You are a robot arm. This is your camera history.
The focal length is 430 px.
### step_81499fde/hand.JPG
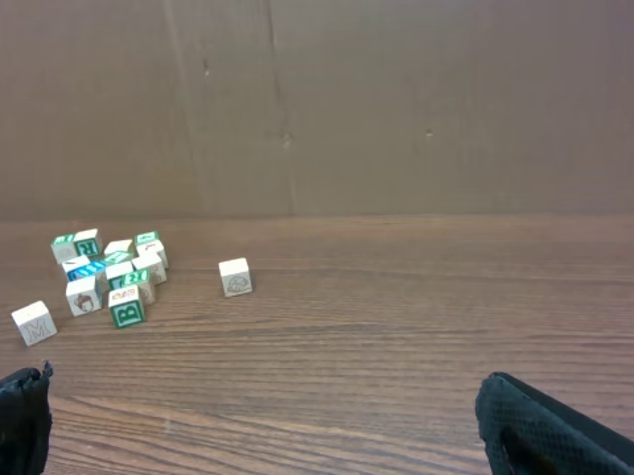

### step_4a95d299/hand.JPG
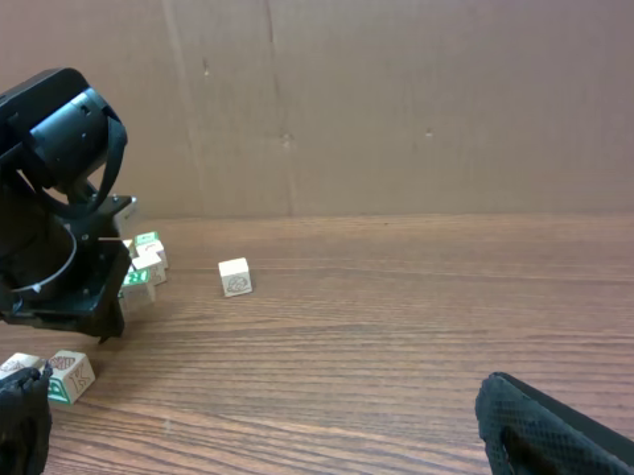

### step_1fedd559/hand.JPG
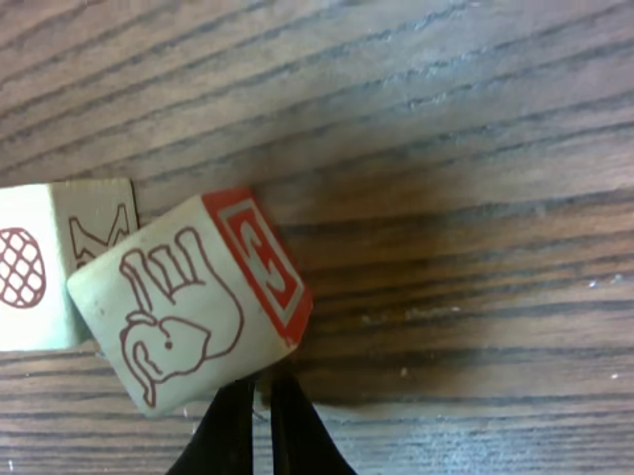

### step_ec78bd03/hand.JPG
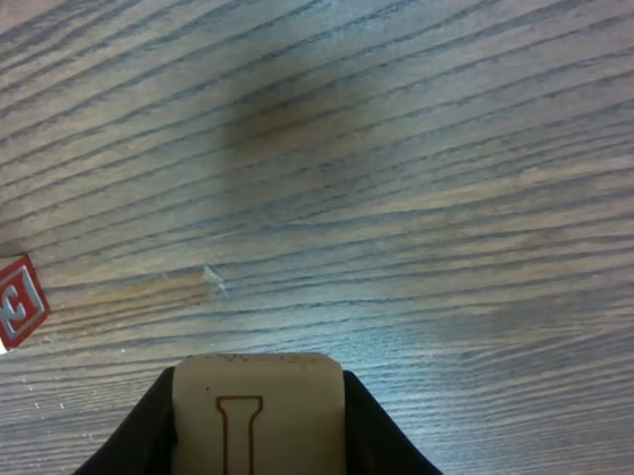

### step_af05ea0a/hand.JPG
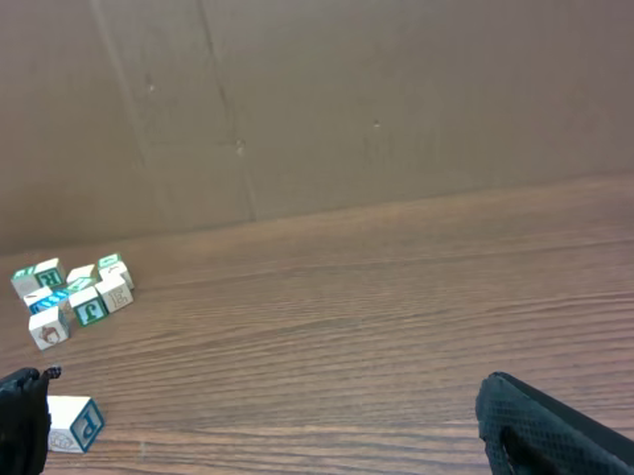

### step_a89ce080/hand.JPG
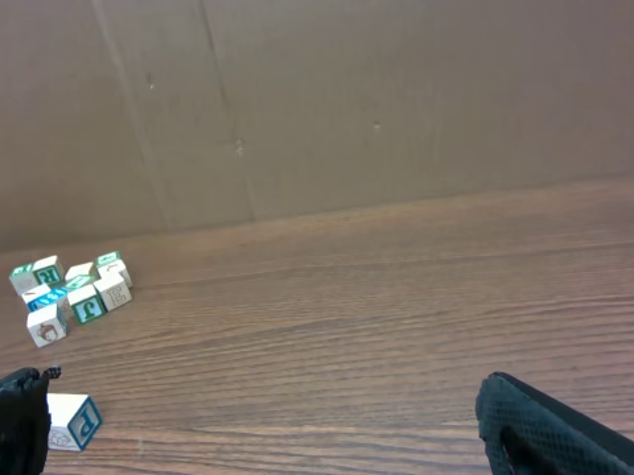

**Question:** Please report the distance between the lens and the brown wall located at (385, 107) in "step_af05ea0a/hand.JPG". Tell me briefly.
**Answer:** Roughly 56.2 cm.

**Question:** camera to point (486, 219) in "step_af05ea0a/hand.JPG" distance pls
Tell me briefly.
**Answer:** Close to 53.2 cm.

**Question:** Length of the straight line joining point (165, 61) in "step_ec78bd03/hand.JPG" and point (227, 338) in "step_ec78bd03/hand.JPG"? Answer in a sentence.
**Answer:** They're about 11.4 cm apart.

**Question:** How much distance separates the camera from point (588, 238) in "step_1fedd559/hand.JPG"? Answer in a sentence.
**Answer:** The camera is 8.9 cm from point (588, 238) in "step_1fedd559/hand.JPG".

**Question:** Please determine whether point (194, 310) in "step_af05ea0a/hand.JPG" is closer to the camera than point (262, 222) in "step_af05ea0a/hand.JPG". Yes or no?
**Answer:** yes

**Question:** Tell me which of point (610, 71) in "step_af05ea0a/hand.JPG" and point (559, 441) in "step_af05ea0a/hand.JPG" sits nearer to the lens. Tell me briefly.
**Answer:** Point (559, 441) in "step_af05ea0a/hand.JPG", by the look of it.

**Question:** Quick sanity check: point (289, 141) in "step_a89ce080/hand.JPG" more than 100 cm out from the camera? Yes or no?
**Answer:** no

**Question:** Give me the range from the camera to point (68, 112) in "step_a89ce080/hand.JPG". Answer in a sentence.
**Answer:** I'd say 59.9 cm.

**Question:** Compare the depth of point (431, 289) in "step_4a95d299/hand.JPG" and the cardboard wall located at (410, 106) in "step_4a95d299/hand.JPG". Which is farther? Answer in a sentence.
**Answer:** The cardboard wall located at (410, 106) in "step_4a95d299/hand.JPG" is farther.

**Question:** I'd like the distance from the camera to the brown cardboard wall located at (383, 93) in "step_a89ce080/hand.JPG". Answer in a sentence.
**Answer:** I'd say 55.3 cm.

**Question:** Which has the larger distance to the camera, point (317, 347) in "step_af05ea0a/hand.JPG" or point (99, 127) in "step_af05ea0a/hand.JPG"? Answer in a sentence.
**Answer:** That's point (99, 127) in "step_af05ea0a/hand.JPG".

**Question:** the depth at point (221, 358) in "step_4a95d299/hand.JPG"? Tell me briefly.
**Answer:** Looks like 37.8 cm.

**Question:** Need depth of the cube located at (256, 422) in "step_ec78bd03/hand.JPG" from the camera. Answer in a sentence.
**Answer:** I'd say 8.0 cm.

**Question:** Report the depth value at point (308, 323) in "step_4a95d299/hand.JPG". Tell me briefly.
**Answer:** Close to 41.3 cm.

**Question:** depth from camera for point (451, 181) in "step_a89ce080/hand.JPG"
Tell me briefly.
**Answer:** 60.1 cm, roughly.

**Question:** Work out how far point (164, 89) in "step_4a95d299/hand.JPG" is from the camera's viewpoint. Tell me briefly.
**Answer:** Somewhere near 60.1 cm.

